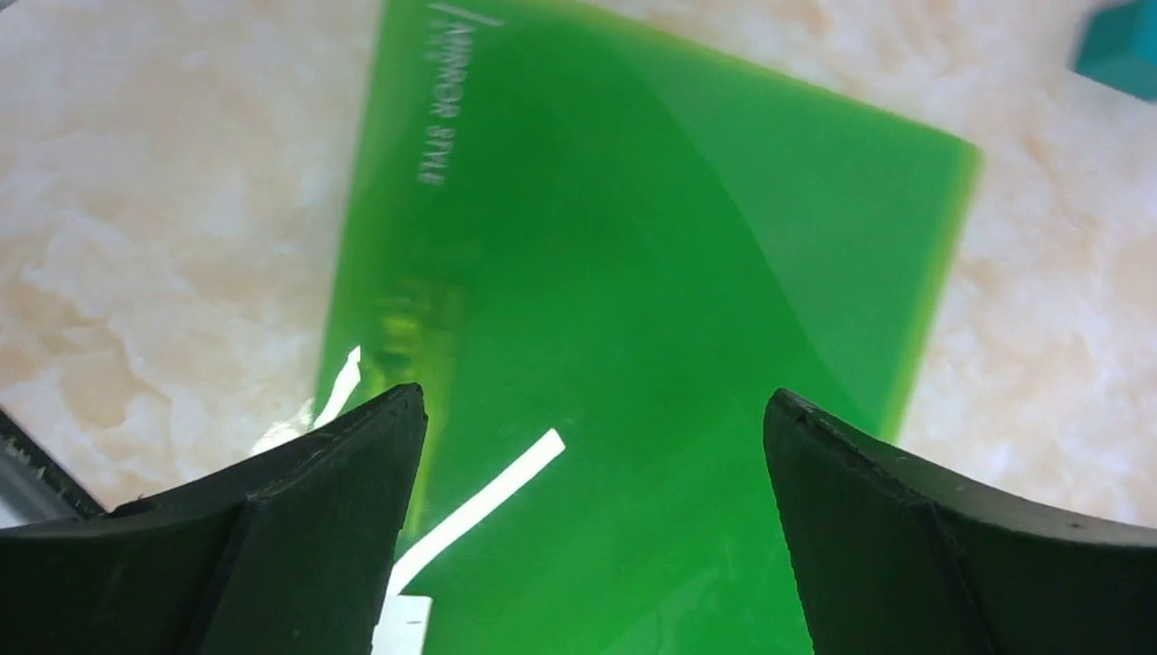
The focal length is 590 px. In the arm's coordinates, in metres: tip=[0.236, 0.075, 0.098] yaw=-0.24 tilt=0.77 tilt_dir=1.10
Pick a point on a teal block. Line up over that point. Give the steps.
Teal block: pixel (1119, 48)
Going straight down, the gripper lands at: (540, 350)
Gap right in the picture ~ 0.237 m
Gap up in the picture ~ 0.123 m
Picture right, in the arm's axes = (cos(yaw), sin(yaw)) = (cos(-0.24), sin(-0.24)) = (0.971, -0.238)
Picture up, in the arm's axes = (-sin(yaw), cos(yaw)) = (0.238, 0.971)
Move = gap right * picture right + gap up * picture up = 0.237 * (0.971, -0.238) + 0.123 * (0.238, 0.971) = (0.259, 0.063) m
Target = tip + move = (0.236, 0.075) + (0.259, 0.063) = (0.495, 0.138) m
Distance to move = sqrt(0.259**2 + 0.063**2) = 0.267 m
Lined up already (within 0.02 m)? 0.267 >= 0.02, so no
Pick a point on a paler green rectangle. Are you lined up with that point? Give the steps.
Paler green rectangle: pixel (652, 228)
Going straight down, the gripper lands at: (540, 350)
Gap right in the picture ~ 0.044 m
Gap up in the picture ~ 0.048 m
Picture right, in the arm's axes = (cos(yaw), sin(yaw)) = (cos(-0.24), sin(-0.24)) = (0.971, -0.238)
Picture up, in the arm's axes = (-sin(yaw), cos(yaw)) = (0.238, 0.971)
Move = gap right * picture right + gap up * picture up = 0.044 * (0.971, -0.238) + 0.048 * (0.238, 0.971) = (0.054, 0.036) m
Target = tip + move = (0.236, 0.075) + (0.054, 0.036) = (0.290, 0.111) m
Distance to move = sqrt(0.054**2 + 0.036**2) = 0.065 m
Lined up (within 0.02 m)? 0.065 >= 0.02, so no
